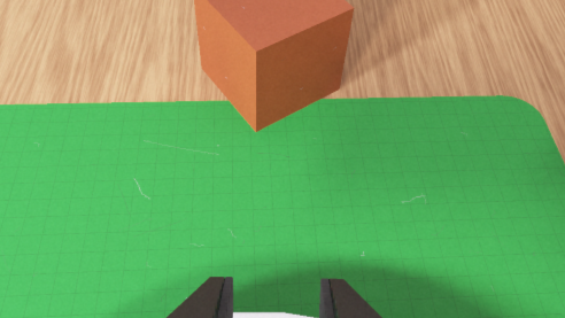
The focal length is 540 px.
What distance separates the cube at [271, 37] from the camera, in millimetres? about 219 millimetres
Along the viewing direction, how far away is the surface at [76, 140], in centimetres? about 24.8 centimetres
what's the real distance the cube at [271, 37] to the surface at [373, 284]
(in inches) about 4.2 inches
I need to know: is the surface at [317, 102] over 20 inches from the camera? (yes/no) no
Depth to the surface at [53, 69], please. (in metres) about 0.275 metres
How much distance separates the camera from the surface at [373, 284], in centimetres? about 21.2 centimetres
